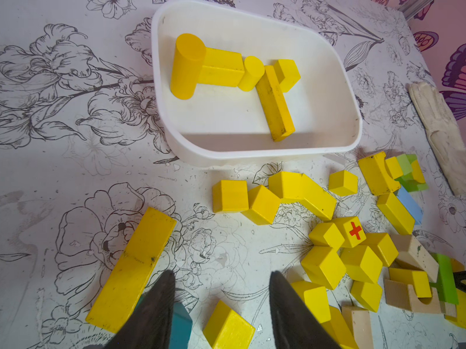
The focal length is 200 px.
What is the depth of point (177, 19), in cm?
19.9
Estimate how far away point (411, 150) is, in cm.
38.9
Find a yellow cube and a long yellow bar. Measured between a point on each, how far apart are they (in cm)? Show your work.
Yellow cube: pixel (227, 328), depth ≈ 16.5 cm
Long yellow bar: pixel (132, 272), depth ≈ 16.4 cm
Gap across the image ≈ 9.2 cm
Depth gap = 16.5 - 16.4 = 0.1 cm
Straight-line distance = √(gap across the image² + depth gap²) = √(9.2² + 0.1²) = 9.2 cm
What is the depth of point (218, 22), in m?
0.218
